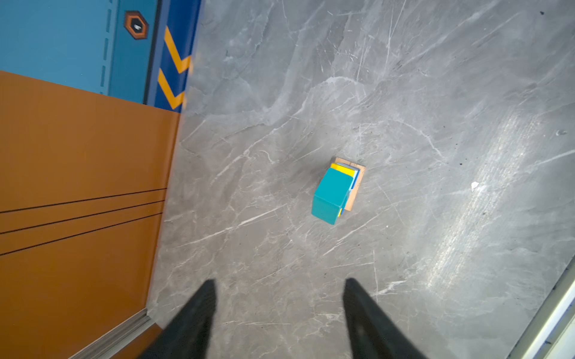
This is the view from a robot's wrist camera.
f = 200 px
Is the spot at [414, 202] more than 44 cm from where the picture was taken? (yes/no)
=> no
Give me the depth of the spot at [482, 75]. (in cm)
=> 27.5
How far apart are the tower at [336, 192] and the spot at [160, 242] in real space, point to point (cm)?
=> 56.1
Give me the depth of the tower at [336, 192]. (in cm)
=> 21.2
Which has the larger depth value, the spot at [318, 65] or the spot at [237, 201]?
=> spot at [237, 201]
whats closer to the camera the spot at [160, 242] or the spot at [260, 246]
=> spot at [260, 246]
